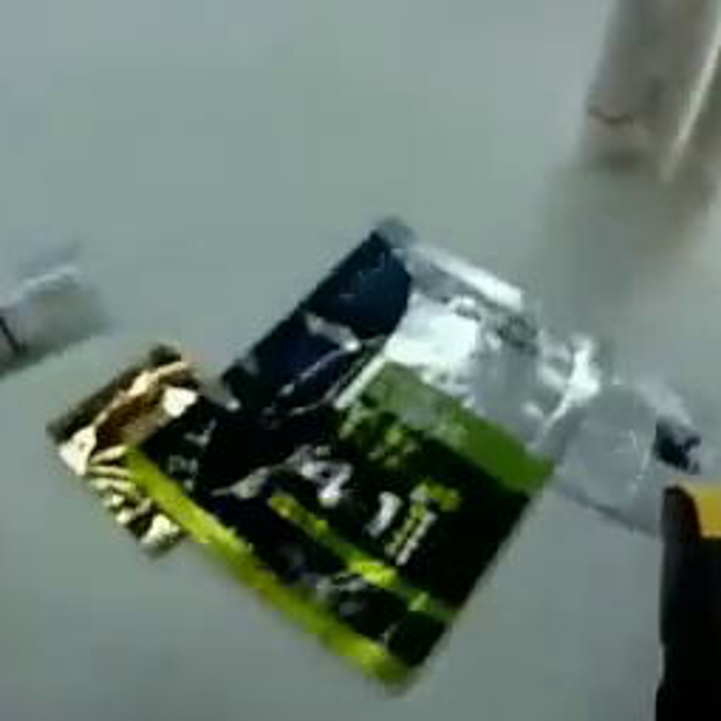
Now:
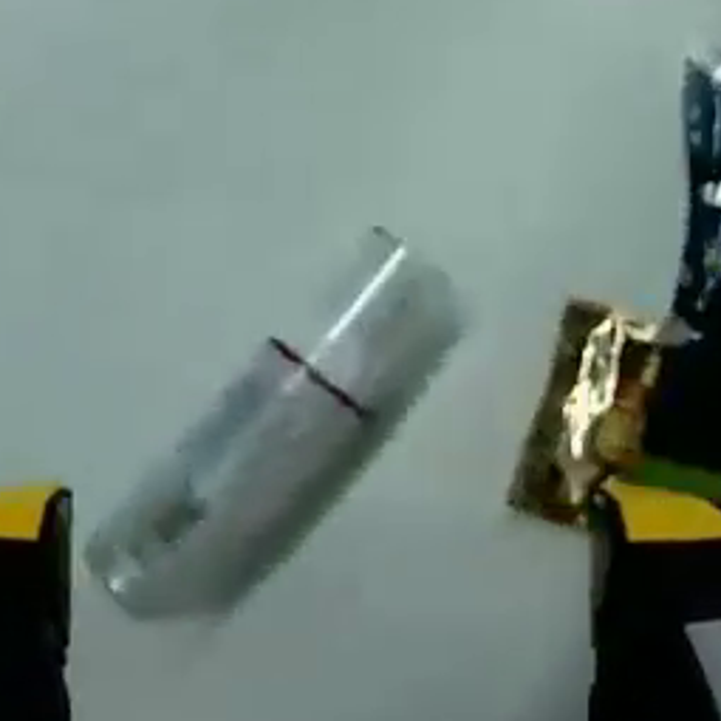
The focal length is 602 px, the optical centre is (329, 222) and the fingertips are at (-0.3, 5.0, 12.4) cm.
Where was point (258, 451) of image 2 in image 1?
out of view
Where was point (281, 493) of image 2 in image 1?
out of view
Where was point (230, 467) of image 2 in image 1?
out of view
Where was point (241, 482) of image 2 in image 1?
out of view
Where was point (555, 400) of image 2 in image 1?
[113, 390]
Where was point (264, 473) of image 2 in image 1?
out of view
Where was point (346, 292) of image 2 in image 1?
[33, 271]
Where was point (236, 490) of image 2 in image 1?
out of view
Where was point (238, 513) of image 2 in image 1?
out of view
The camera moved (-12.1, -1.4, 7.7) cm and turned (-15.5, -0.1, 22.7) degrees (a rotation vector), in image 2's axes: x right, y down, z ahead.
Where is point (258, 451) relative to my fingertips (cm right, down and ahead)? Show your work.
Match in image 1: out of view, so can't triangulate
Estimated depth ≈ 13.5 cm
Right of the camera ≈ -1.7 cm
Down from the camera ≈ 5.5 cm
Offset = (right, down, depth) - fingertips = (-1.7, 5.5, 13.5) - (-0.3, 5.0, 12.4) = (-1.4, 0.5, 1.1) cm
Would closing now pinch that exact spot? maybe
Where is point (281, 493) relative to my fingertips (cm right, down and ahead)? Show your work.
Match in image 1: out of view, so can't triangulate
Estimated depth ≈ 13.8 cm
Right of the camera ≈ -1.2 cm
Down from the camera ≈ 6.7 cm
Offset = (right, down, depth) - fingertips = (-1.2, 6.7, 13.8) - (-0.3, 5.0, 12.4) = (-0.9, 1.7, 1.4) cm
Would closing now pinch that exact spot? maybe
